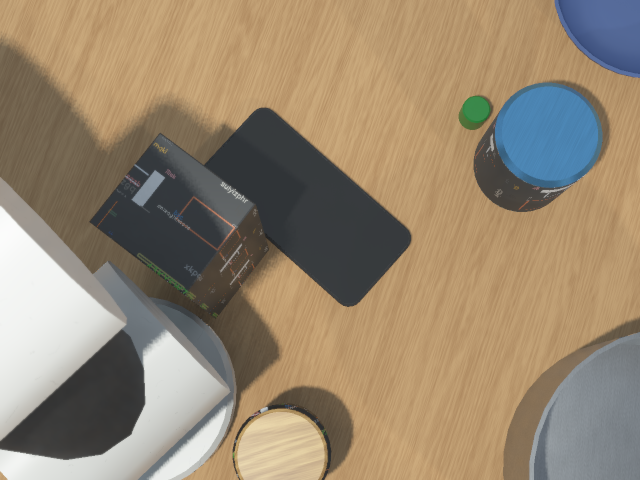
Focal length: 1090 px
- sensor-to-surface at x=67, y=181 distance: 85.2 centimetres
- the jar located at x=282, y=445 camera distance: 70.4 centimetres
- the can located at x=537, y=147 z-depth: 74.6 centimetres
- nearer the camera, the cylinder located at x=474, y=112 or the box located at x=185, y=225: the box
- the surface at x=560, y=102 distance from viewpoint: 75.1 centimetres
- the surface at x=328, y=234 z-depth: 84.0 centimetres
